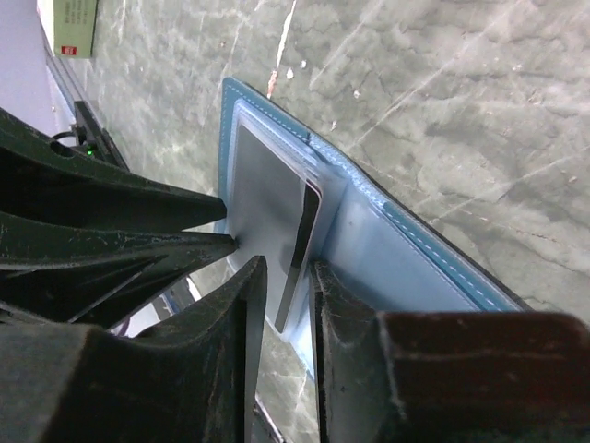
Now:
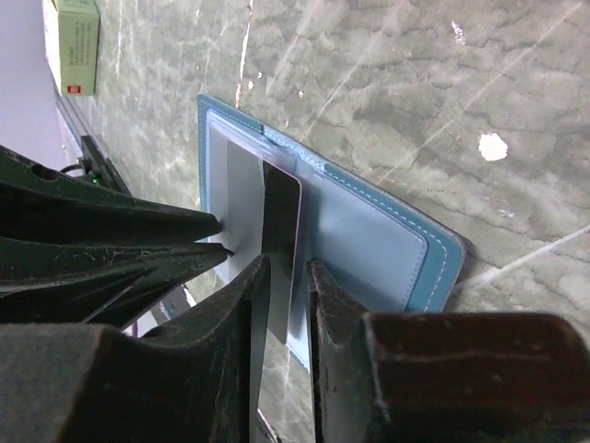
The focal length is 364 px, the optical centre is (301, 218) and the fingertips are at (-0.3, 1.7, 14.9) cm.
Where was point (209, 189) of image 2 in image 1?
[231, 188]
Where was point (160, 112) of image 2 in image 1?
[171, 88]
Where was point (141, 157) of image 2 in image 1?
[144, 133]
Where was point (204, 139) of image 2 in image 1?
[228, 132]
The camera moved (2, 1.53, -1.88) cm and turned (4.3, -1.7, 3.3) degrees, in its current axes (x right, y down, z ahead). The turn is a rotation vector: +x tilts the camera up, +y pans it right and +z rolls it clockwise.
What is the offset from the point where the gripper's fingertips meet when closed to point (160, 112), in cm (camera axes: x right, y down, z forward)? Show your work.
Match in image 1: (171, 88)
Lens distortion: small
Without the rotation = (171, 88) rotated by (-4.3, 1.7, -3.3) degrees = (180, 126)
Shift in x = 180 - 160 = 20 px
Pixels from centre = 180 - 301 = -121 px
Depth = (focal length · move right - pixels from centre · move ahead) / shift = (364 · 2 - (-121) · (-1.88)) / 20 = (728 - 227.48) / 20 = 500.52 / 20 = 25.0 cm
Right of the camera = (x - centre x) · depth / focal length = (160 - 301) · 25.0 / 364 = -9.7 cm
Down from the camera = (y - centre y) · depth / focal length = (112 - 218) · 25.0 / 364 = -7.3 cm
Offset = (right, down, depth) - fingertips = (-9.7, -7.3, 25.0) - (-0.3, 1.7, 14.9) = (-9.4, -9.0, 10.1) cm
Between the fingers? no
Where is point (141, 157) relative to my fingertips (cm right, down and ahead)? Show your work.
Match in image 1: (144, 133)
Lens distortion: small
Without the rotation = (144, 133) rotated by (-4.3, 1.7, -3.3) degrees = (155, 171)
Shift in x = 155 - 141 = 14 px
Pixels from centre = 155 - 301 = -146 px
Depth = (focal length · move right - pixels from centre · move ahead) / shift = (364 · 2 - (-146) · (-1.88)) / 14 = (728 - 274.48) / 14 = 453.52 / 14 = 32.4 cm
Right of the camera ≈ -14.4 cm
Down from the camera ≈ -5.5 cm
Offset = (right, down, depth) - fingertips = (-14.4, -5.5, 32.4) - (-0.3, 1.7, 14.9) = (-14.1, -7.2, 17.5) cm
Between the fingers? no
